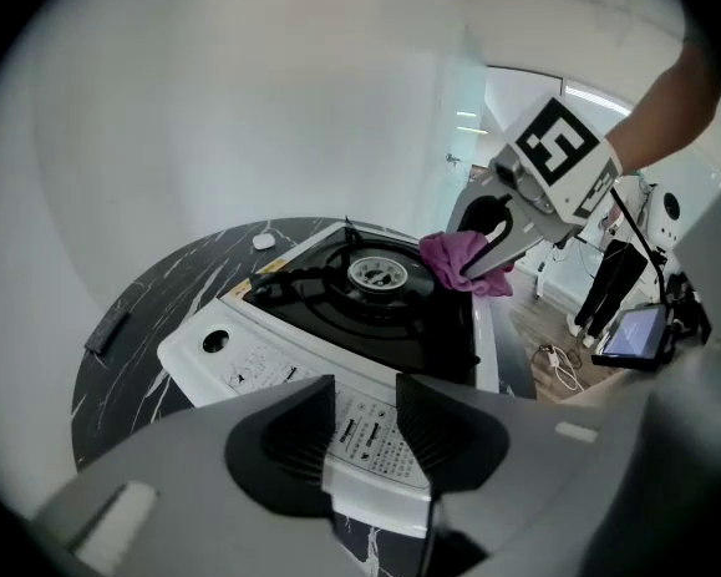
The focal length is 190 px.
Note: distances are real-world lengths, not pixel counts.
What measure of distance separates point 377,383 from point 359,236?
206 mm

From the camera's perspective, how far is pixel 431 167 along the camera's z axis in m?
1.405

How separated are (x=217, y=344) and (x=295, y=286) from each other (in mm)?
89

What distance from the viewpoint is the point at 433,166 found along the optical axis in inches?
55.81

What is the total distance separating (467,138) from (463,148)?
0.131 metres

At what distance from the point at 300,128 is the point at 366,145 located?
16.11 inches

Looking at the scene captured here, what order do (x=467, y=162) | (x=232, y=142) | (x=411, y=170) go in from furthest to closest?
(x=467, y=162) > (x=411, y=170) > (x=232, y=142)

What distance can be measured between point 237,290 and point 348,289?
116 mm

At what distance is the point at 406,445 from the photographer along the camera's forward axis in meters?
0.084

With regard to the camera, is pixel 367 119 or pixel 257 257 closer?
pixel 257 257

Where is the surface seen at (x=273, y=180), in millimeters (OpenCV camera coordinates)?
(-378, -465, 700)

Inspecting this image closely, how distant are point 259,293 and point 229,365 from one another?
0.079 m

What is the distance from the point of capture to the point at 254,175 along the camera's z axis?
63.7cm

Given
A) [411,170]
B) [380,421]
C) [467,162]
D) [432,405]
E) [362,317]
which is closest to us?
[432,405]

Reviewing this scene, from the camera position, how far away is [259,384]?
10.5 centimetres

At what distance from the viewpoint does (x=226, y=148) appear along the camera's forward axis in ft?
1.672

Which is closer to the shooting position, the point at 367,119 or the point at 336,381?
the point at 336,381

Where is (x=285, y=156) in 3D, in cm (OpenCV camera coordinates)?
(-32.4, -56.6, 67.5)

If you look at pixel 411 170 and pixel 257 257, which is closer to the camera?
pixel 257 257

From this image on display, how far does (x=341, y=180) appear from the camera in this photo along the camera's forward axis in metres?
0.927

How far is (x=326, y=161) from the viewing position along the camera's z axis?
81.2cm

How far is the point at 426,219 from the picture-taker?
1790 millimetres

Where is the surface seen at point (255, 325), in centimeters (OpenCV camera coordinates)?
(-8.6, 3.1, 14.2)
